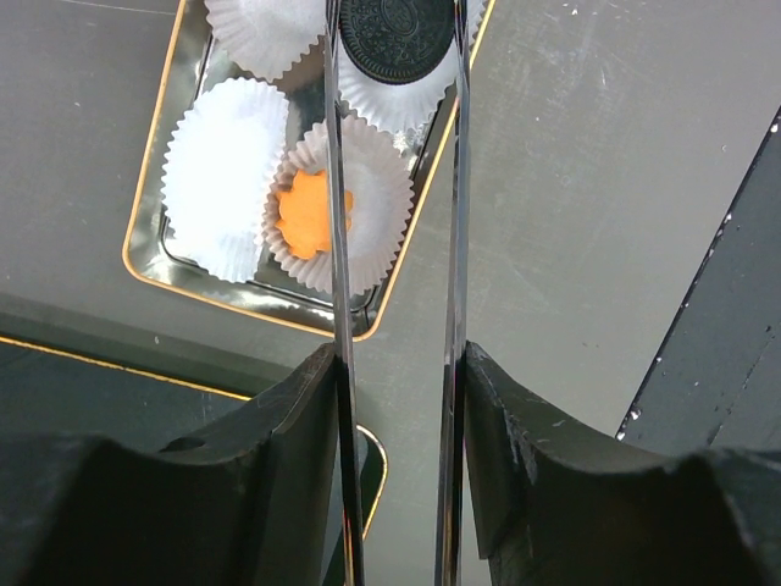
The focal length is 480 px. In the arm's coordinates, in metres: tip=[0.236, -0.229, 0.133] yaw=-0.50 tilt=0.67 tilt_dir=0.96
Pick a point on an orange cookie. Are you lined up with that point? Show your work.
Orange cookie: at (305, 228)
Spot straight below the gripper: (384, 288)
Gap right in the picture ≈ -0.038 m
Gap up in the picture ≈ 0.034 m
Picture right, in the arm's axes = (cos(yaw), sin(yaw)) = (cos(-0.50), sin(-0.50)) = (0.878, -0.479)
Picture up, in the arm's axes = (-sin(yaw), cos(yaw)) = (0.479, 0.878)
Move = gap right × picture right + gap up × picture up = -0.038 × (0.878, -0.479) + 0.034 × (0.479, 0.878) = (-0.017, 0.048) m
Target = tip + move = (0.236, -0.229) + (-0.017, 0.048) = (0.219, -0.181) m
Distance to move = √((-0.017)² + 0.048²) = 0.051 m
Lined up (within 0.02 m)? 0.051 ≥ 0.02, so no
